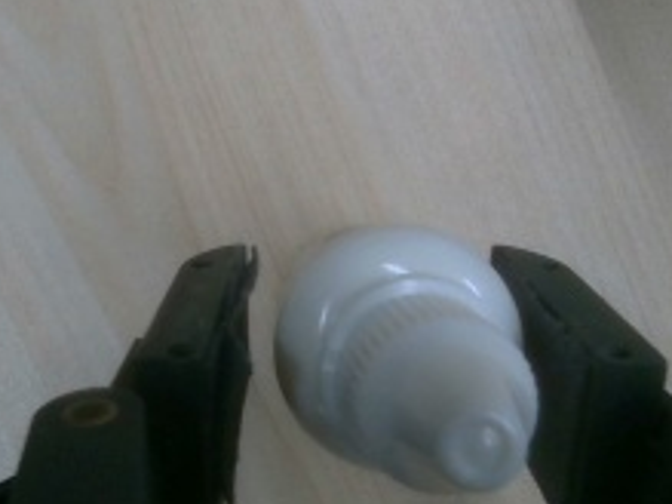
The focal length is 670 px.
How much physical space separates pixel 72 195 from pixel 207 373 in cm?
6.9

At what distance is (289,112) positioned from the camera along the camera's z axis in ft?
0.418

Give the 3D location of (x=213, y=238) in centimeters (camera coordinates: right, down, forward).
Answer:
(-2.4, -0.3, 12.8)

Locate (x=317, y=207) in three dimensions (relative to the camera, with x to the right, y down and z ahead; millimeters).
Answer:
(-4, -9, 129)

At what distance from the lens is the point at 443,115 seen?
13.0 cm

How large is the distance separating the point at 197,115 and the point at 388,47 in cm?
3.9

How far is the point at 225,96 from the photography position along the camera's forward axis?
12.6cm

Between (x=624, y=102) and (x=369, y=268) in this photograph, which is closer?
(x=369, y=268)

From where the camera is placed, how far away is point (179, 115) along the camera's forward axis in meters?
0.126

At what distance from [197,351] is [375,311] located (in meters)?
0.022

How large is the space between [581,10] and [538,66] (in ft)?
0.044

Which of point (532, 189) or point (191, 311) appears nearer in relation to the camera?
point (191, 311)

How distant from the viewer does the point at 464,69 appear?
0.130 m

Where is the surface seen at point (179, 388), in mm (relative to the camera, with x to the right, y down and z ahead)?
(-17, 15, 71)

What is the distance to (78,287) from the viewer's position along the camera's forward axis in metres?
0.126

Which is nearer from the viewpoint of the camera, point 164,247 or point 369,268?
point 369,268

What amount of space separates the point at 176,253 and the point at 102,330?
0.81 inches

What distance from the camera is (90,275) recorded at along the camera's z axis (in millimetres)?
126

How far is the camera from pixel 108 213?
12.6 centimetres

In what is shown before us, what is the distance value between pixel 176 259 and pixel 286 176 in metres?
0.027

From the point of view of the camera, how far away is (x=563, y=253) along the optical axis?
133mm
